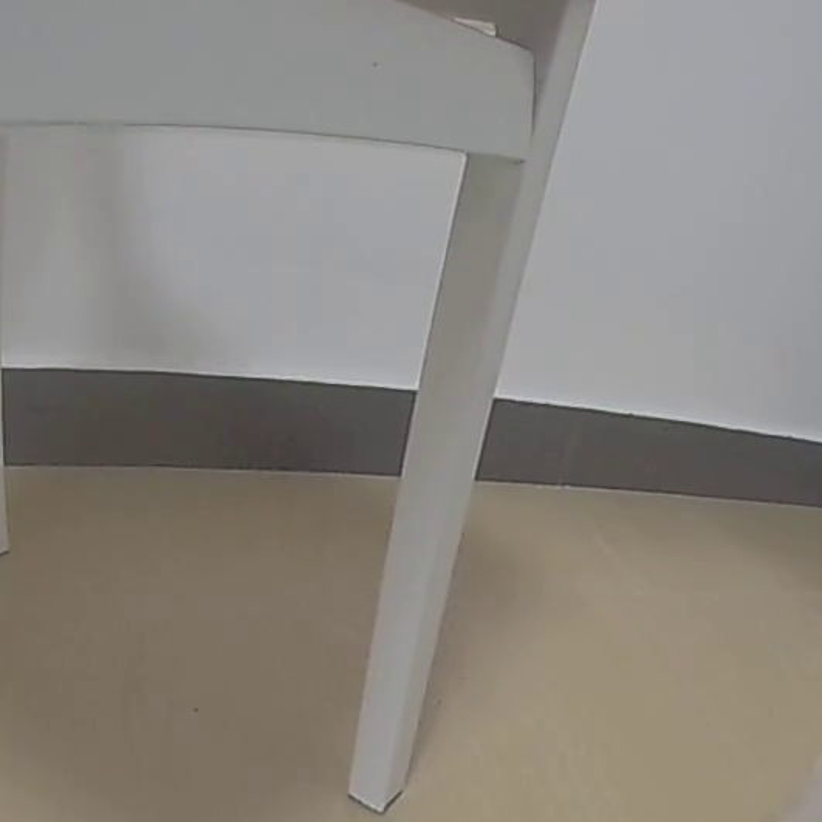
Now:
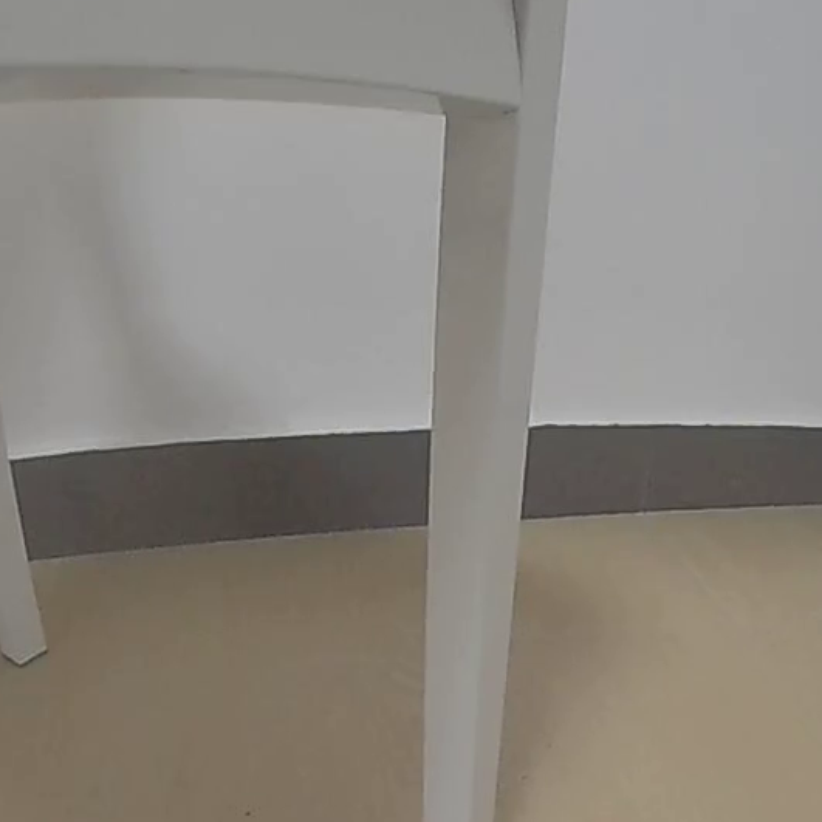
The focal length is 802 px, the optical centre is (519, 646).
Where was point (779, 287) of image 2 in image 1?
[711, 299]
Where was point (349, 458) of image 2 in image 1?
[304, 405]
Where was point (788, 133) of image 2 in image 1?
[739, 163]
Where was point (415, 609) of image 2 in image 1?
[351, 549]
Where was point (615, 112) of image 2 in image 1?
[587, 123]
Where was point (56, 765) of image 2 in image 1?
[19, 655]
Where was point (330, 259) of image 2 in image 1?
[311, 221]
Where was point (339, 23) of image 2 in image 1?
[420, 103]
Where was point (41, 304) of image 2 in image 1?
[36, 226]
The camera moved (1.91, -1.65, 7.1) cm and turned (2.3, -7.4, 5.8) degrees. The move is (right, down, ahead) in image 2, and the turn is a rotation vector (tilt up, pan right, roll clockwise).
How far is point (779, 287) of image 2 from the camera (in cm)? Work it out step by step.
Same point in image 1: (711, 299)
Lens distortion: too large to triangulate
Estimated depth ≈ 69.8 cm
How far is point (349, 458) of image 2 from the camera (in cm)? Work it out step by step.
Same point in image 1: (304, 405)
Lens distortion: too large to triangulate
Estimated depth ≈ 67.7 cm
